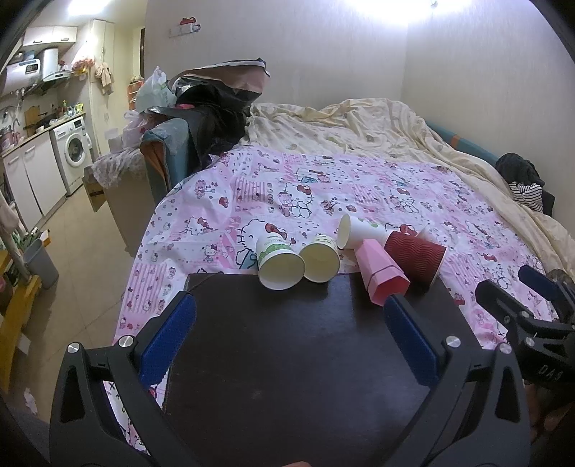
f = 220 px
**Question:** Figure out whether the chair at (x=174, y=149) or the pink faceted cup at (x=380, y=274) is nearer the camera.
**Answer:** the pink faceted cup

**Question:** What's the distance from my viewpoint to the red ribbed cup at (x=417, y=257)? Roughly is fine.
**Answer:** 35 cm

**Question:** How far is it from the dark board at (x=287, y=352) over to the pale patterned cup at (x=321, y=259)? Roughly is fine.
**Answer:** 15 cm

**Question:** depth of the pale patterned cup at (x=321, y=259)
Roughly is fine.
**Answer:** 35 cm

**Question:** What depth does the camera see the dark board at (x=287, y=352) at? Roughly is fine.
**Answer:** 26 cm

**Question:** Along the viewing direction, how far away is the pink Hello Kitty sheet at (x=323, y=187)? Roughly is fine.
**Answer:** 62 cm

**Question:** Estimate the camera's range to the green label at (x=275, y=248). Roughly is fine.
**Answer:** 33 cm

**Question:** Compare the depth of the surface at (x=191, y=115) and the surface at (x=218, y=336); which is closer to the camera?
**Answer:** the surface at (x=218, y=336)

